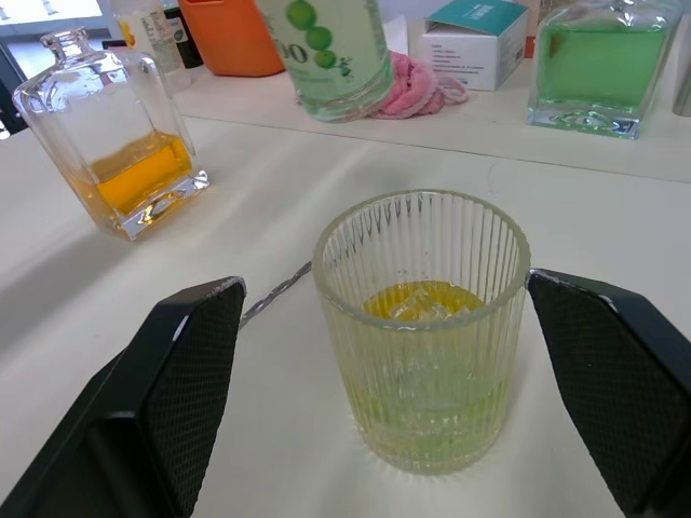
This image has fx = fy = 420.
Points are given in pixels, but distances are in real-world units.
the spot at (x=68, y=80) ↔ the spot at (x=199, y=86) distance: 37.4 centimeters.
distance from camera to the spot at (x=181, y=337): 6.7 centimeters.
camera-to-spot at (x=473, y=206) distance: 15.0 centimeters.
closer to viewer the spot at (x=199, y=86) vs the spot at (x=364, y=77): The spot at (x=364, y=77).
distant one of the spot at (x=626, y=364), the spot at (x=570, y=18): The spot at (x=570, y=18).
